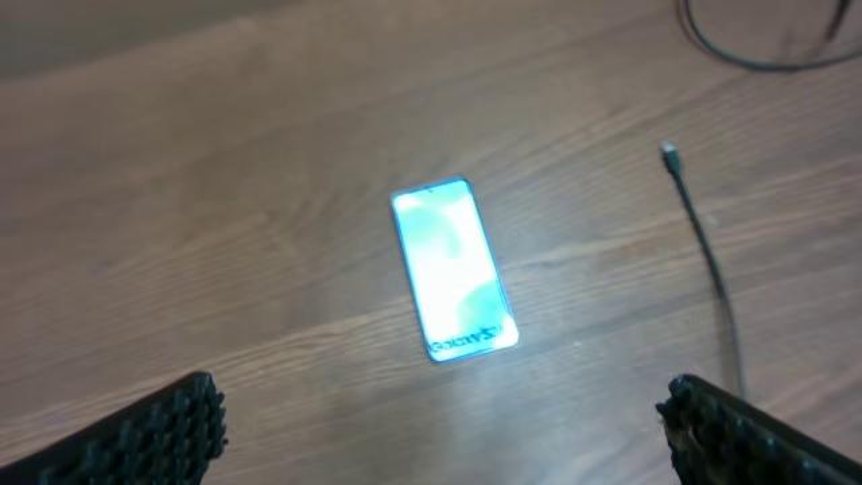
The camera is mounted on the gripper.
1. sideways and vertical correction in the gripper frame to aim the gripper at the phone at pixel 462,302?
right by 26 mm; down by 139 mm
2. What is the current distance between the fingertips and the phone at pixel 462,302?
approximately 283 mm
